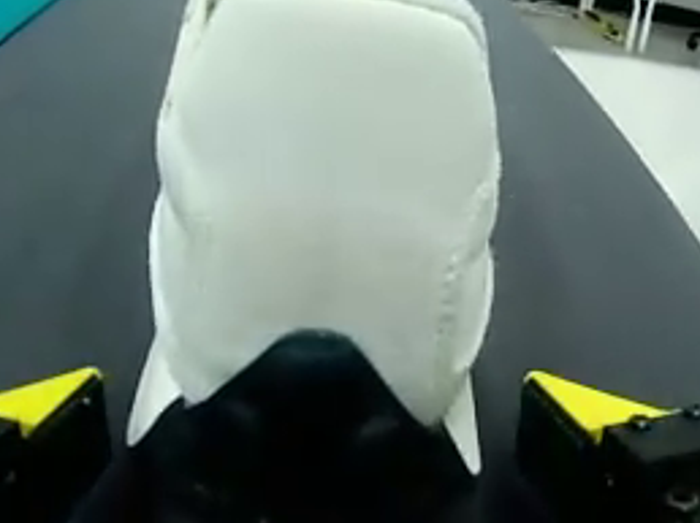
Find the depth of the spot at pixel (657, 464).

~6.8 cm

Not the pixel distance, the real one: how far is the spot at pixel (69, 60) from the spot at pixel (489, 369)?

~30.6 cm

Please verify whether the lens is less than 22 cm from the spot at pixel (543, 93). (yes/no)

No

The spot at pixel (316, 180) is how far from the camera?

~7.5 cm

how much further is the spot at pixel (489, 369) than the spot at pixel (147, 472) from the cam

~3.7 cm

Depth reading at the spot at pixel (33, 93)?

~28.0 cm

